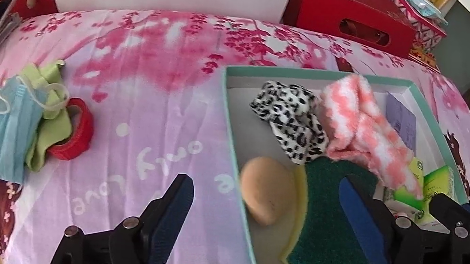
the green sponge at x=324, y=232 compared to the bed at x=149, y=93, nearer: green sponge
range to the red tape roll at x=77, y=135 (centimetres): 13.8
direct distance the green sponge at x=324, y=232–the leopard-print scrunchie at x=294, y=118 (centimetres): 8.5
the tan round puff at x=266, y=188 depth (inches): 5.8
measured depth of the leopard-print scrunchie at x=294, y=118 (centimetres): 15.2
